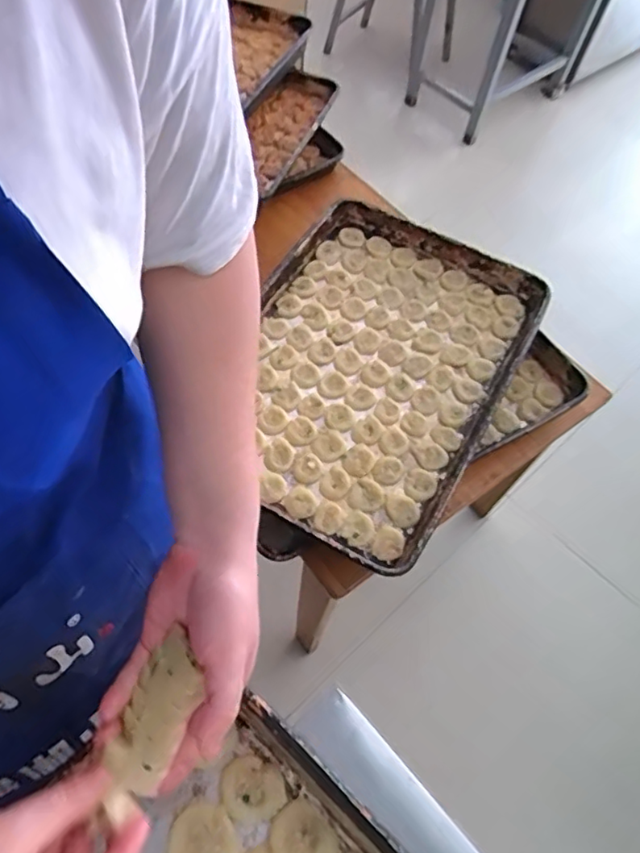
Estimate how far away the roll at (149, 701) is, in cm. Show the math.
Edges: (188, 640), (117, 789)
Actual span ~ 10.0 cm
Span in pixels = sqrt((188 - 117)**2 + (789 - 640)**2) = 165 px
Focal length ~ 590 px
Distance from the camera = focal length * actual span / span in pixels = 590 * 10.0 / 165 = 35.8 cm
